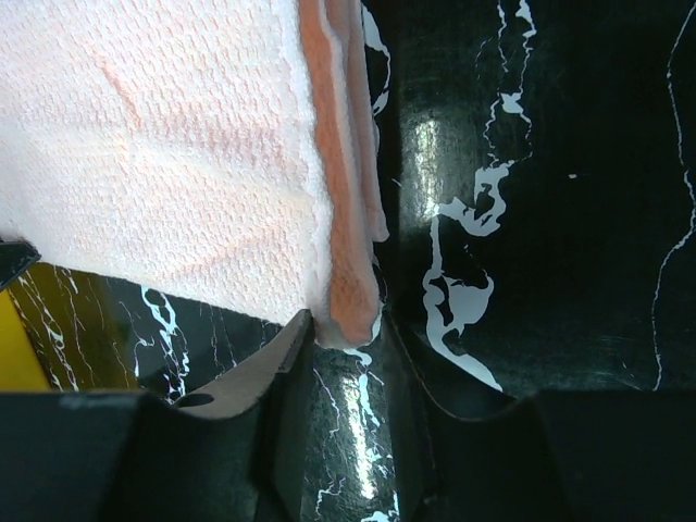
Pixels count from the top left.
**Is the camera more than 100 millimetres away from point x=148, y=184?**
Yes

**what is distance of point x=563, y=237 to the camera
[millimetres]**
114

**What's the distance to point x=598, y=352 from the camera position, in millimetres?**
120

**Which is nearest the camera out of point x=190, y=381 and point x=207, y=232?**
point x=207, y=232

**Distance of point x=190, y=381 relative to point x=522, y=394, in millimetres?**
186

